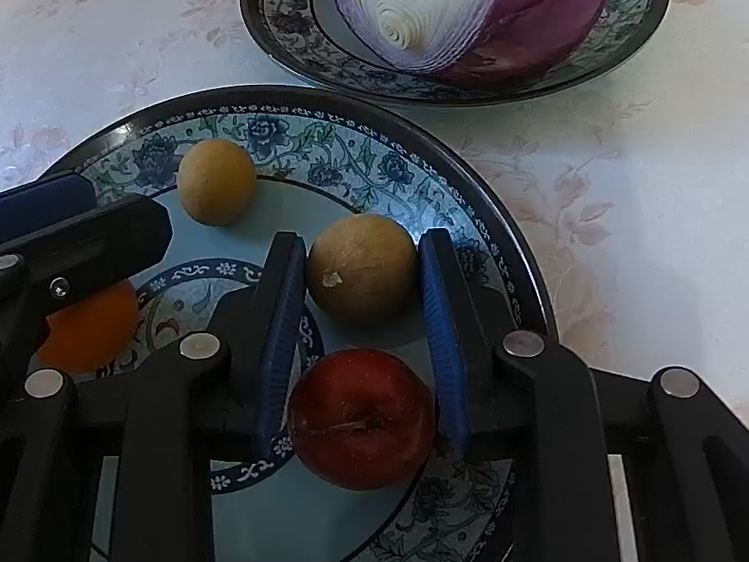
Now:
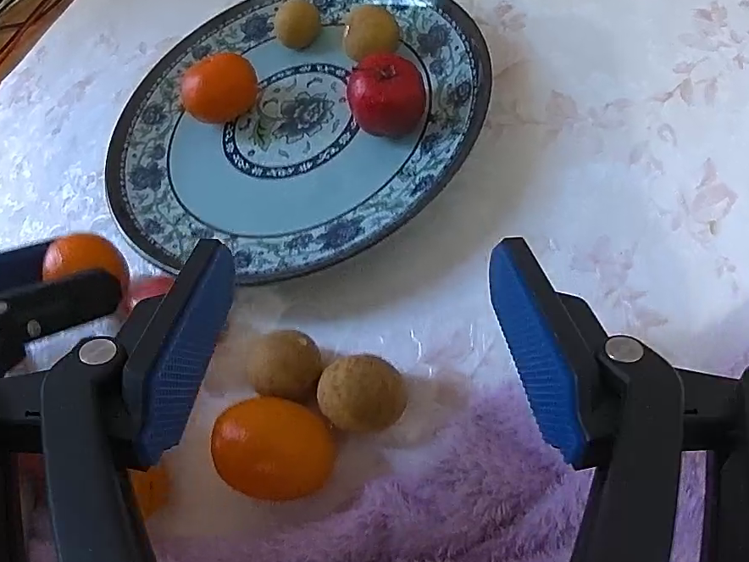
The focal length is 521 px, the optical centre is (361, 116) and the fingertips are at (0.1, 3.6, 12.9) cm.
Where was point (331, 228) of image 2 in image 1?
out of view
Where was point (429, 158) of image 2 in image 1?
[427, 531]
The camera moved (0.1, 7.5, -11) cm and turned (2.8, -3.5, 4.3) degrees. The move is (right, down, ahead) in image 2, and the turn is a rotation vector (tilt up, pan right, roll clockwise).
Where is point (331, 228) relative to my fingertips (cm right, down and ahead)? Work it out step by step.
Match in image 1: out of view, so can't triangulate
Depth ~ 18.0 cm
Right of the camera = (x - centre x) * depth / focal length = (331 - 361) * 18.0 / 521 = -1.0 cm
Down from the camera = (y - centre y) * depth / focal length = (228 - 116) * 18.0 / 521 = 3.9 cm
Offset = (right, down, depth) - fingertips = (-1.0, 3.9, 18.0) - (0.1, 3.6, 12.9) = (-1.1, 0.3, 5.1) cm
Is that point where the fingertips would close? no
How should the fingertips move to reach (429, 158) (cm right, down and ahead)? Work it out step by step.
Match in image 1: (427, 531)
Lens distortion: too large to triangulate
Depth ~ 18.9 cm
Right of the camera = (x - centre x) * depth / focal length = (429 - 361) * 18.9 / 521 = 2.5 cm
Down from the camera = (y - centre y) * depth / focal length = (158 - 116) * 18.9 / 521 = 1.5 cm
Offset = (right, down, depth) - fingertips = (2.5, 1.5, 18.9) - (0.1, 3.6, 12.9) = (2.4, -2.1, 6.0) cm
Is that point where the fingertips would close? no
